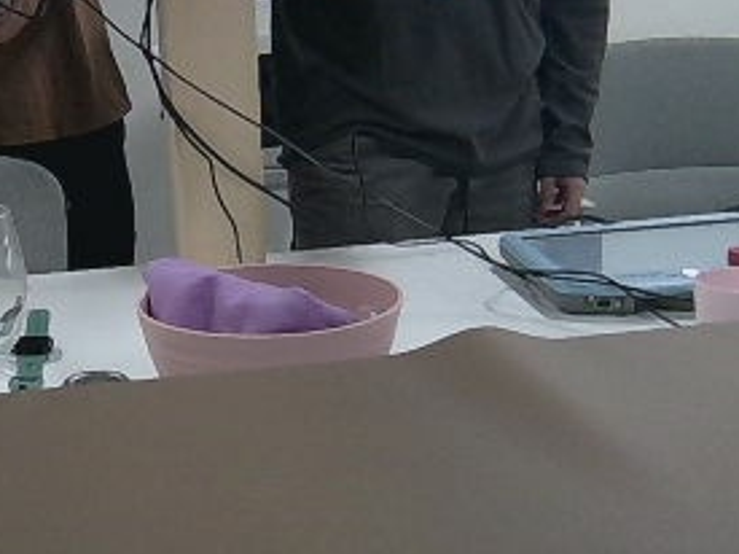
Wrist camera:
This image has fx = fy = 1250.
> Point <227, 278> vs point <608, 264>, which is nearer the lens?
point <227, 278>
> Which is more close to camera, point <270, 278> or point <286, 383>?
point <286, 383>
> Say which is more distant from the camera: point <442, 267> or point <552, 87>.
point <552, 87>
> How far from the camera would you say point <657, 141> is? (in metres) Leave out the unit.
2.49
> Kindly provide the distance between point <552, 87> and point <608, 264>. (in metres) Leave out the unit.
0.65
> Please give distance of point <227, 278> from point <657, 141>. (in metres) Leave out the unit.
1.70
